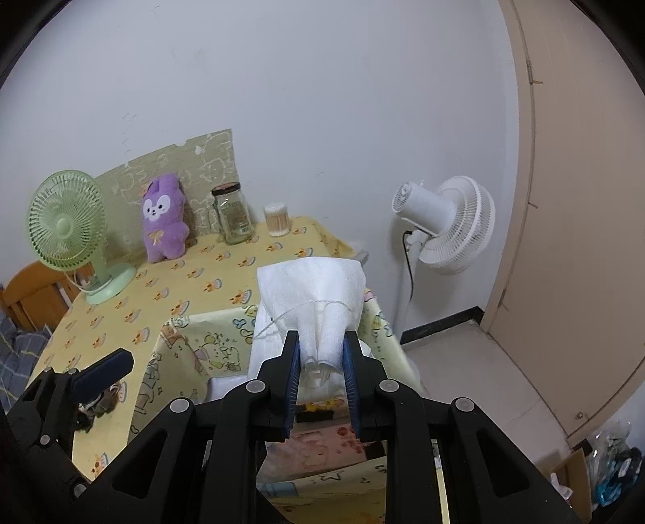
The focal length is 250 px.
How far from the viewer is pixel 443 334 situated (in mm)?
1189

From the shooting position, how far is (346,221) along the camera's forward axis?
74.4 cm

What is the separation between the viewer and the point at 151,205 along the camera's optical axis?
1.664ft

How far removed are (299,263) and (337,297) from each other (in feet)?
0.115

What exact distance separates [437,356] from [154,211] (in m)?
1.278

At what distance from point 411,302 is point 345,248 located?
44.1 centimetres

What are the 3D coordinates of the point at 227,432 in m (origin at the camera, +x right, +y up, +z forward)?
(-0.026, -0.044, 0.056)

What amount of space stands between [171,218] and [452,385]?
122.8 centimetres

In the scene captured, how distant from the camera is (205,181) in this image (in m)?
0.586

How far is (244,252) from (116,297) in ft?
1.118

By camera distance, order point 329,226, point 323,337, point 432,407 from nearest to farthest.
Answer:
point 432,407, point 323,337, point 329,226

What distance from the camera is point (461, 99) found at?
57.8cm

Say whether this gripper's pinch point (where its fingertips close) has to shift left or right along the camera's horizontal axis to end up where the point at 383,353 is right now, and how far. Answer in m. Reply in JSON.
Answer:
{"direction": "right", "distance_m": 0.045}

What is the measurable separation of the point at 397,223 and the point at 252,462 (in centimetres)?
81.6

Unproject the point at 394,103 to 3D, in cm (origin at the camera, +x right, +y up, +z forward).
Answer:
(21.4, 50.2, 57.3)

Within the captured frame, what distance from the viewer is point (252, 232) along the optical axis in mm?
593

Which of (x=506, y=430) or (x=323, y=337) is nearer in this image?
(x=323, y=337)

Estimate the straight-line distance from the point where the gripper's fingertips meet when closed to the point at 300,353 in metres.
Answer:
0.021

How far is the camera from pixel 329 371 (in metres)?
0.108

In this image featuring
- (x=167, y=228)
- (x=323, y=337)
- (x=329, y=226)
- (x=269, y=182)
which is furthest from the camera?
(x=329, y=226)

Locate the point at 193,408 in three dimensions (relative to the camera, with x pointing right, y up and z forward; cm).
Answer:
(-4.2, -4.3, 6.6)

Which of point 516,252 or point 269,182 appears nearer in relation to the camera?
point 269,182

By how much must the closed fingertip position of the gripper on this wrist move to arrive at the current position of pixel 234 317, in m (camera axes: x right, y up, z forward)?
(-0.078, 0.000, 0.080)

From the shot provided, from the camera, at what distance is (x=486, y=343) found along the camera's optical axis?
1085mm

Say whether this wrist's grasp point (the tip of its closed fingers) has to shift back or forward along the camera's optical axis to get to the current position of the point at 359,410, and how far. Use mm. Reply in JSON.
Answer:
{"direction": "back", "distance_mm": 58}

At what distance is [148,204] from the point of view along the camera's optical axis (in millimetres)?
508

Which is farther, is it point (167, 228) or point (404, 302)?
point (404, 302)
